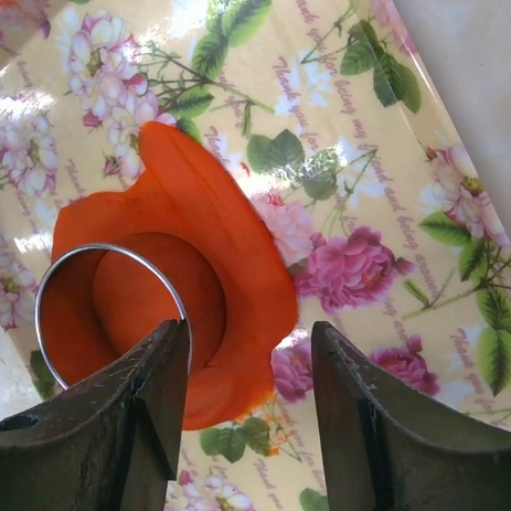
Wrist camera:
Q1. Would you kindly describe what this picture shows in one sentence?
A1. A black two-fingered gripper holds a silver ring against a flattened piece of orange, dough-like material on a floral surface.

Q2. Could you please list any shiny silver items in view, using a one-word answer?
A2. Ring

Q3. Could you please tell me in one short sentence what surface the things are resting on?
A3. They are on a glossy, cream-coloured surface printed with flowers, leaves and writing.

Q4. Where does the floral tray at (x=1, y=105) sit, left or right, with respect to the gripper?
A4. left

